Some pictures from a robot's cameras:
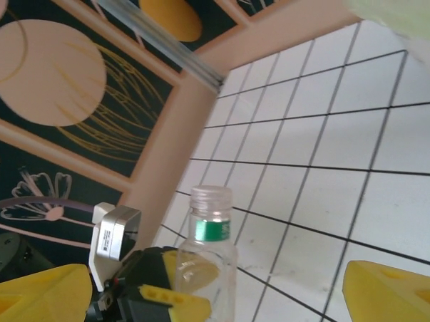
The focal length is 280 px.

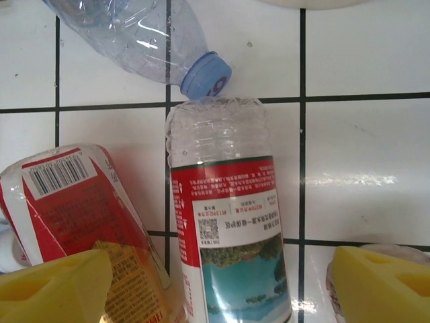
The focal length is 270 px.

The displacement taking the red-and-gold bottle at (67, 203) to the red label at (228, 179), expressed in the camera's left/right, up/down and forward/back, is 3.6 inches to the right, 0.6 inches up and 0.8 inches back.
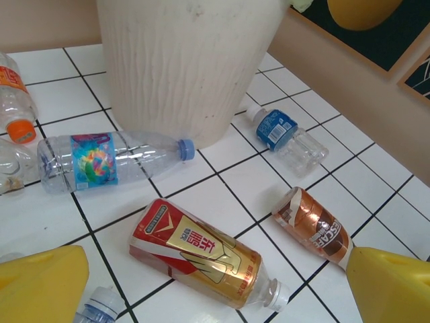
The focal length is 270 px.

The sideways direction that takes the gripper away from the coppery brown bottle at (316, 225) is left.
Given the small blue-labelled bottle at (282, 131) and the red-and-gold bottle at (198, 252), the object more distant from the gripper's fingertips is the small blue-labelled bottle.
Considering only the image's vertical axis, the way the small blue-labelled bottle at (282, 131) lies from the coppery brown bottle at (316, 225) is up.
